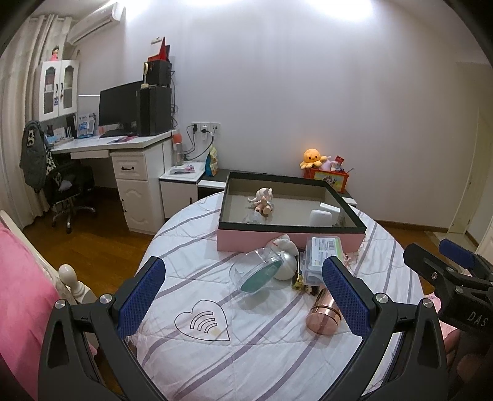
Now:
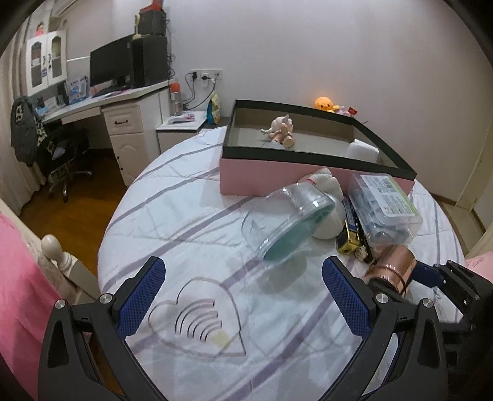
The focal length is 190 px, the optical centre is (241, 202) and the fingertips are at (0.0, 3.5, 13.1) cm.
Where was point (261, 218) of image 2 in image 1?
[242, 267]
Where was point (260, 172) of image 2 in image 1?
[243, 238]
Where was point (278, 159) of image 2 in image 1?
[255, 230]
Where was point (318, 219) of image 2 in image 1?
[275, 268]
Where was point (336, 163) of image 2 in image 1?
[296, 230]
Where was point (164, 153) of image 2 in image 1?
[175, 215]
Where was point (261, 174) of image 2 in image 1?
[243, 239]
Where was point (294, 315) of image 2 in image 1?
[258, 321]
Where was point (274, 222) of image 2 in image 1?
[245, 270]
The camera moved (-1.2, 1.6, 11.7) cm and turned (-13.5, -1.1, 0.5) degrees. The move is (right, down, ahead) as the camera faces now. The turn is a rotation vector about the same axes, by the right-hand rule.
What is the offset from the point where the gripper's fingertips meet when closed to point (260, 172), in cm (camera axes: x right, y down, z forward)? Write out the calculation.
In image 1: (243, 238)
Lens distortion: small
Corrected for the turn = (243, 238) rotated by (13.5, 1.1, -0.5) degrees = (247, 193)
Parallax in y = 193 - 172 = 21 px
Pixels from centre = 193 - 202 = -9 px
Depth = (focal length · move down - pixels from centre · move ahead) / parallax = (190 · 1.6 - (-9) · 11.7) / 21 = (304 - (-105.3)) / 21 = 409.3 / 21 = 19.5 cm
Right of the camera = (x - centre x) · depth / focal length = (260 - 241) · 19.5 / 190 = 1.9 cm
Down from the camera = (y - centre y) · depth / focal length = (172 - 202) · 19.5 / 190 = -3.1 cm
From the fingertips = (right, down, depth) - fingertips = (1.9, -3.1, 19.5) - (0.0, 3.5, 13.1) = (1.9, -6.6, 6.4) cm
If I closed now, would that point be between the fingertips? no
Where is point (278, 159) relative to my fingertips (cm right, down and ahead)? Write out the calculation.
In image 1: (255, 230)
Lens distortion: small
Corrected for the turn = (255, 230) rotated by (13.5, 1.1, -0.5) degrees = (259, 185)
Parallax in y = 185 - 159 = 26 px
Pixels from centre = 185 - 202 = -17 px
Depth = (focal length · move down - pixels from centre · move ahead) / parallax = (190 · 1.6 - (-17) · 11.7) / 26 = (304 - (-198.9)) / 26 = 502.9 / 26 = 19.3 cm
Right of the camera ≈ 3.9 cm
Down from the camera ≈ -4.5 cm
From the fingertips = (right, down, depth) - fingertips = (3.9, -4.5, 19.3) - (0.0, 3.5, 13.1) = (3.9, -8.0, 6.2) cm
If I closed now, would that point be between the fingertips? no
